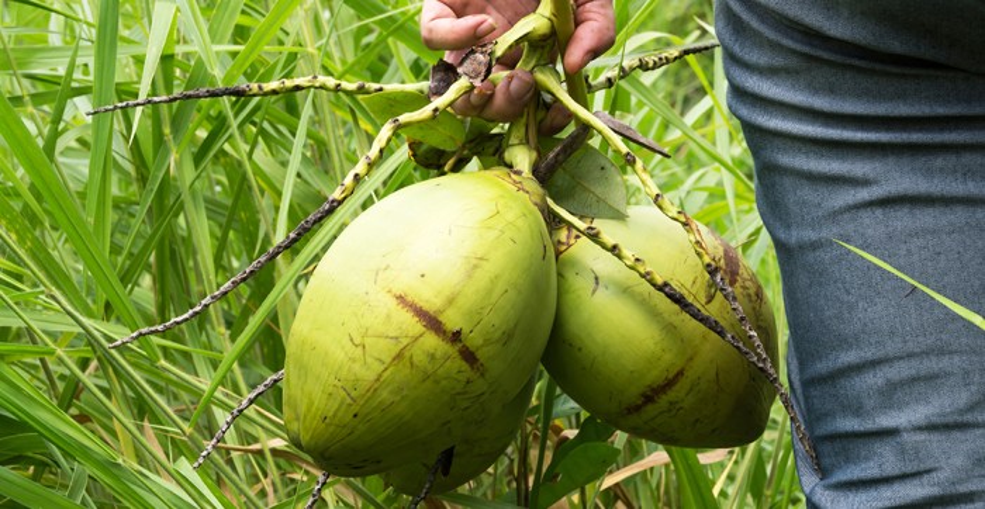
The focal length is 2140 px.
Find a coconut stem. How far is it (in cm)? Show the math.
Position in the image: (318, 213)
Endpoints: (113, 348), (467, 80)
Apparent size = √((467 − 113)² + (348 − 80)²) = 444 px
True size ≈ 31.8 cm
Distance = focal length × true size / apparent size = 2140 × 31.8 / 444 = 153.3 cm
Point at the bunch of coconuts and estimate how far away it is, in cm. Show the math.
Position in the image: (487, 333)
Endpoints: (289, 342), (774, 325)
Apparent size = √((774 − 289)² + (342 − 325)²) = 485 px
True size ≈ 35.2 cm
Distance = focal length × true size / apparent size = 2140 × 35.2 / 485 = 155.3 cm
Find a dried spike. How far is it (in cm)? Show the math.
Position in the image: (688, 228)
Endpoints: (548, 68), (818, 470)
Apparent size = √((818 − 548)² + (470 − 68)²) = 484 px
True size ≈ 35.6 cm
Distance = focal length × true size / apparent size = 2140 × 35.6 / 484 = 157.4 cm
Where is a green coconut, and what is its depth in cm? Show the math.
Position in the image: (420, 322)
Endpoints: (313, 457), (532, 182)
Apparent size = √((532 − 313)² + (457 − 182)²) = 352 px
True size ≈ 25.1 cm
Distance = focal length × true size / apparent size = 2140 × 25.1 / 352 = 152.6 cm
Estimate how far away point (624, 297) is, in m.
1.61
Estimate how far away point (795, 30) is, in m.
1.64
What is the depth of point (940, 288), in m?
1.58
